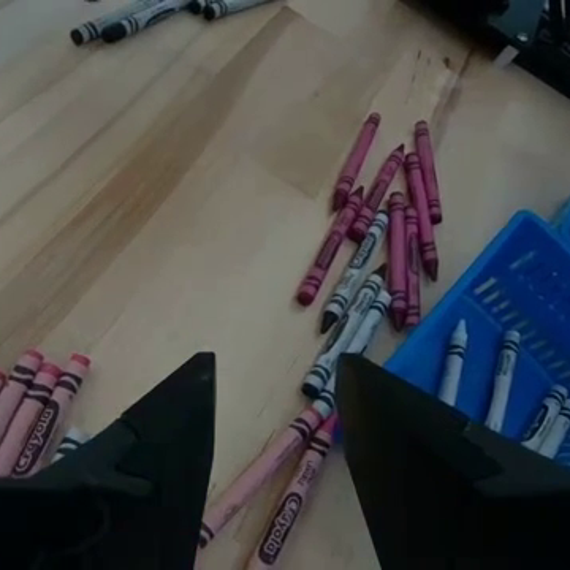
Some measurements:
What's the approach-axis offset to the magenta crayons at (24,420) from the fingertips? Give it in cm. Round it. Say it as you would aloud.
Seven centimetres
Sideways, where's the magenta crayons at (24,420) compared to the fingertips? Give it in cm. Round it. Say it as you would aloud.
Left by nine centimetres
